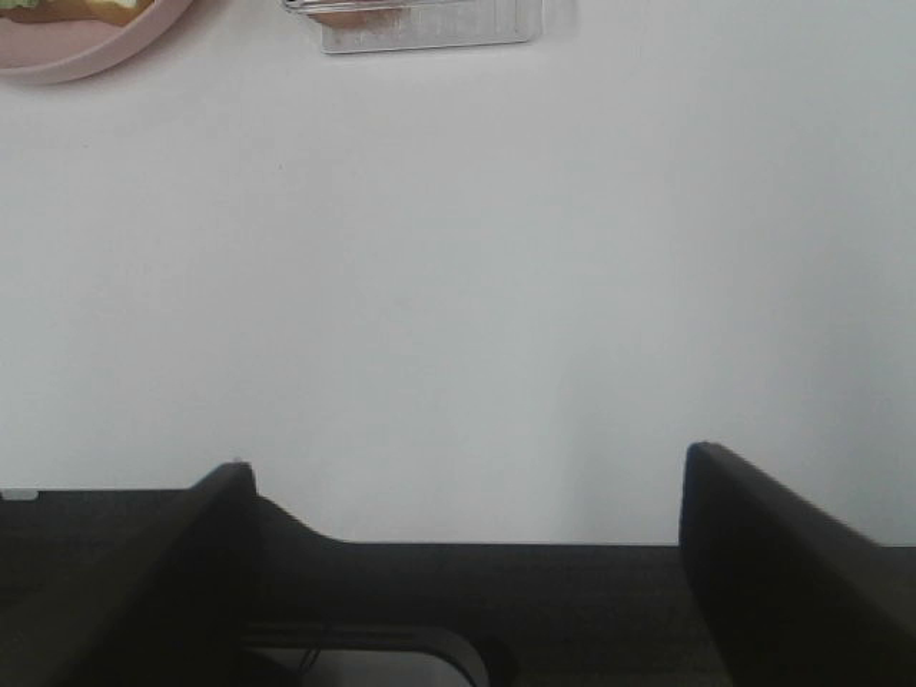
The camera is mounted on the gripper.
Q1. Is the plate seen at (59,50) to your left, gripper-wise?
1: No 2: Yes
A1. 2

Q2. on the wrist cam picture how far up or down is the plate from where the fingers aim
1: down by 2.6 inches 2: up by 2.6 inches
A2. 2

